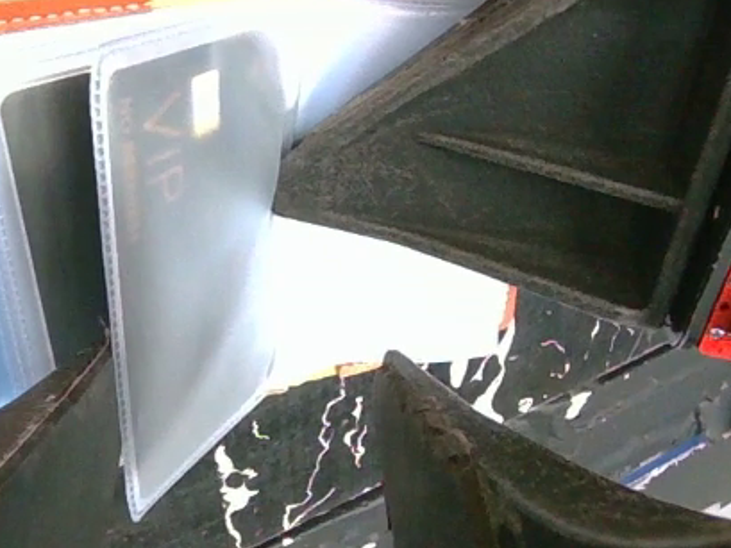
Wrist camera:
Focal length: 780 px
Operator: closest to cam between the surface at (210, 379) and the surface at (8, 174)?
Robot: surface at (8, 174)
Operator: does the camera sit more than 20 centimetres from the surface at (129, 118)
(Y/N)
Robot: N
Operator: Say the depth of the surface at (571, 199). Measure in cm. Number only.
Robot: 15.3
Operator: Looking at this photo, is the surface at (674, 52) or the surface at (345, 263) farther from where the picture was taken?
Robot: surface at (345, 263)
